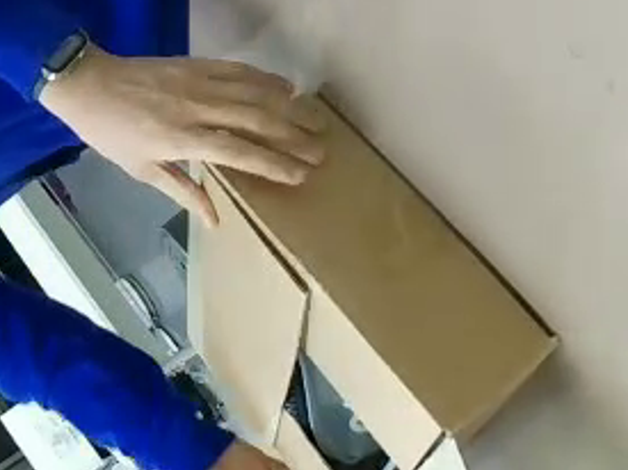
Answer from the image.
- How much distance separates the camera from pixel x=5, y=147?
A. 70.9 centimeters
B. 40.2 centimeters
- A. 70.9 centimeters
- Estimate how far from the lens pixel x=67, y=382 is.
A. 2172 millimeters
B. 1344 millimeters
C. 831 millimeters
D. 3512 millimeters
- C. 831 millimeters
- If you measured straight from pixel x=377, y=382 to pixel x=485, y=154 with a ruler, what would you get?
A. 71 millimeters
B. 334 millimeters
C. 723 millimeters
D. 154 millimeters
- D. 154 millimeters
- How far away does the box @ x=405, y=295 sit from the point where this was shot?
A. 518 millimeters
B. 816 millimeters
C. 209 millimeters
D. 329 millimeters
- A. 518 millimeters
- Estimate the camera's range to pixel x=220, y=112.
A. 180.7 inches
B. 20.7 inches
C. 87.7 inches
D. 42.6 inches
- B. 20.7 inches
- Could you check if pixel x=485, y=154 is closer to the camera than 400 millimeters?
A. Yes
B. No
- B. No
